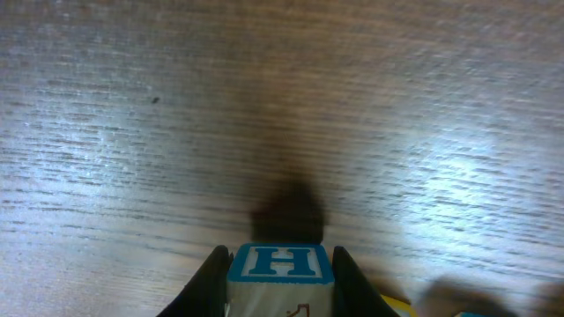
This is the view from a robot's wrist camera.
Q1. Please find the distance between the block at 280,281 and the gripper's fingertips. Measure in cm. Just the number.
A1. 2.1

